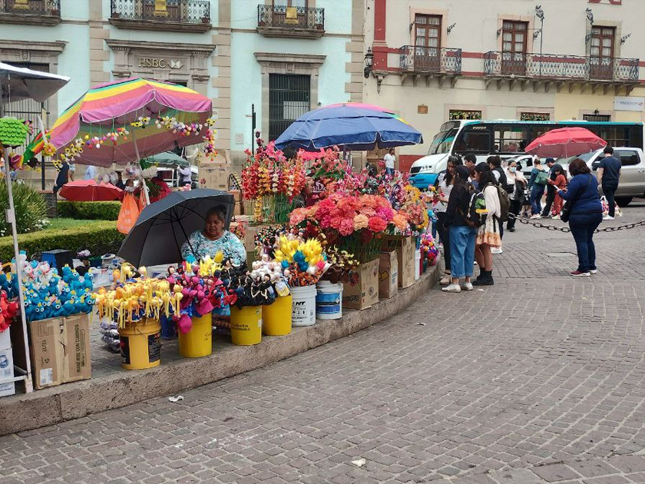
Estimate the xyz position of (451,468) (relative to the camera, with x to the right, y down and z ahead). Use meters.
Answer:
(0.73, 1.28, 4.07)

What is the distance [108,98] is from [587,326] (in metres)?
5.92

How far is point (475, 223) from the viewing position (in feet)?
29.9

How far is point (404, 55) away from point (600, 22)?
9.09 metres

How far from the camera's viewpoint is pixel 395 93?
1156 inches

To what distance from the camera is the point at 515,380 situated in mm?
5695

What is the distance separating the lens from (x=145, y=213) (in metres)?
6.32

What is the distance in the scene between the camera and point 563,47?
101ft

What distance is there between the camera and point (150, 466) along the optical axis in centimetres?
417

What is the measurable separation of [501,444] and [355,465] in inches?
37.2

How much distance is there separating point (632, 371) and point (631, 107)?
94.2 ft

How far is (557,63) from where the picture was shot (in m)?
30.5

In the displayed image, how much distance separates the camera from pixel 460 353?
6.52 m

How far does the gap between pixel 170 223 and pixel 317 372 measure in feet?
6.70

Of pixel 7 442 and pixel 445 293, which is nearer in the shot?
pixel 7 442

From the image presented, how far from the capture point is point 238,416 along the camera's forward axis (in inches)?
196

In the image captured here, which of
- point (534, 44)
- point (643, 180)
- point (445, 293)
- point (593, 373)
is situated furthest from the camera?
point (534, 44)

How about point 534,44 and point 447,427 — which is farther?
point 534,44

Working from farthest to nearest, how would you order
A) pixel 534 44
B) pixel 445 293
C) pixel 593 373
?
1. pixel 534 44
2. pixel 445 293
3. pixel 593 373

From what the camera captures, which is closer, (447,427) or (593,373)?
(447,427)

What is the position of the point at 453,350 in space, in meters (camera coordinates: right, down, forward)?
(1.21, 1.00, 6.63)

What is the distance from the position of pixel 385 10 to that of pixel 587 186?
20.5m

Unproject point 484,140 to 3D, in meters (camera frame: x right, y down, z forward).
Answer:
(5.47, -3.43, 24.21)
